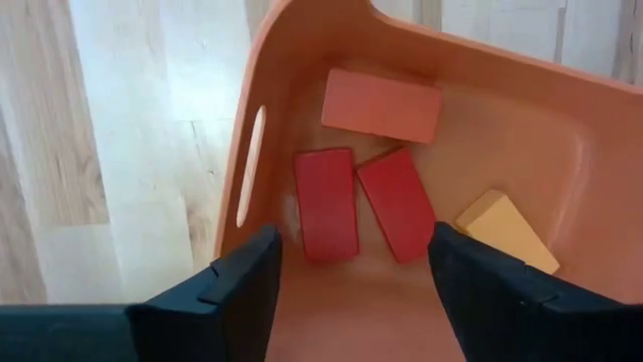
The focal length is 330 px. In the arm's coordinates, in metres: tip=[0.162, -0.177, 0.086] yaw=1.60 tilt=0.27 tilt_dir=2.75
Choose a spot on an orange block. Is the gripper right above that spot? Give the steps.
Orange block: at (376, 106)
Spot straight below the gripper: (328, 204)
Error right in the picture ≈ 0.024 m
Error up in the picture ≈ 0.053 m
Picture right, in the arm's axes = (cos(yaw), sin(yaw)) = (cos(1.60), sin(1.60)) = (-0.029, 1.000)
Picture up, in the arm's axes = (-sin(yaw), cos(yaw)) = (-1.000, -0.029)
Move = error right × picture right + error up × picture up = 0.024 × (-0.029, 1.000) + 0.053 × (-1.000, -0.029) = (-0.054, 0.022) m
New position = tip + move = (0.162, -0.177) + (-0.054, 0.022) = (0.108, -0.155) m
Length of the move = √((-0.054)² + 0.022²) = 0.058 m
Lined up (within 0.02 m)? 0.058 ≥ 0.02, so no
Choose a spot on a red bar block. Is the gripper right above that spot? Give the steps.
Red bar block: at (323, 166)
Spot straight below the gripper: (328, 204)
Error right in the picture ≈ -0.003 m
Error up in the picture ≈ 0.021 m
Picture right, in the arm's axes = (cos(yaw), sin(yaw)) = (cos(1.60), sin(1.60)) = (-0.029, 1.000)
Picture up, in the arm's axes = (-sin(yaw), cos(yaw)) = (-1.000, -0.029)
Move = error right × picture right + error up × picture up = -0.003 × (-0.029, 1.000) + 0.021 × (-1.000, -0.029) = (-0.021, -0.004) m
New position = tip + move = (0.162, -0.177) + (-0.021, -0.004) = (0.141, -0.181) m
Length of the move = √((-0.021)² + (-0.004)²) = 0.021 m
Lined up (within 0.02 m)? 0.021 ≥ 0.02, so no
